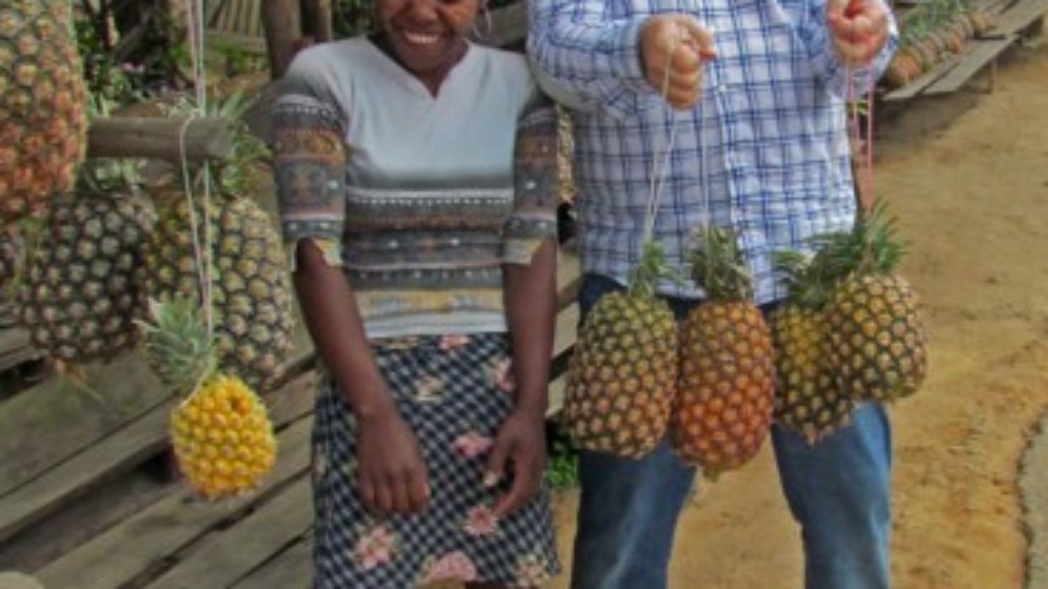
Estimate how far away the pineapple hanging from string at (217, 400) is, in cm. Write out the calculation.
Opposite edges: (183, 295), (236, 499)
Real size ≈ 34.8 cm
Apparent size = √((236 - 183)² + (499 - 295)²) = 211 px
Focal length ≈ 1320 px
Distance = focal length × real size / apparent size = 1320 × 34.8 / 211 = 217.7 cm
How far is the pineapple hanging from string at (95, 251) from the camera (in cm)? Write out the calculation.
Opposite edges: (101, 161), (71, 366)
Real size ≈ 35.2 cm
Apparent size = √((101 - 71)² + (366 - 161)²) = 207 px
Distance = focal length × real size / apparent size = 1320 × 35.2 / 207 = 224.5 cm
